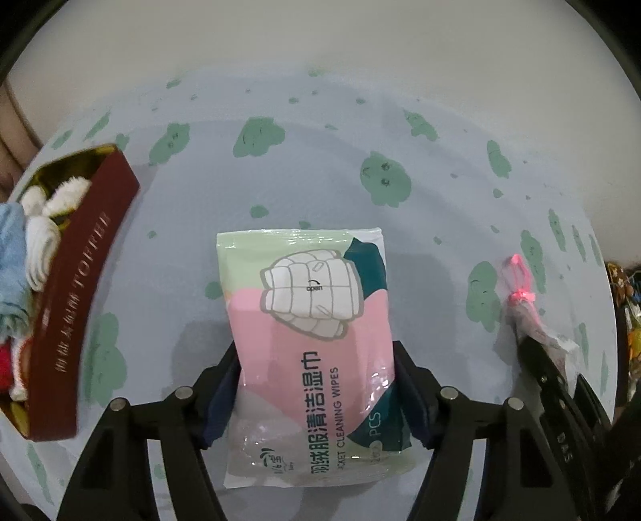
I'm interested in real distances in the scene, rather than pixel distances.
The vector from point (247, 402) to point (297, 417) has a length of 2.0cm.
The depth of point (389, 228) is 16.0cm.
The camera sees point (460, 384) at a depth of 12.4cm.
Along the camera's viewing axis, point (295, 244) is 10.2cm out.
Looking through the camera, point (297, 417) is about 8.3cm away.
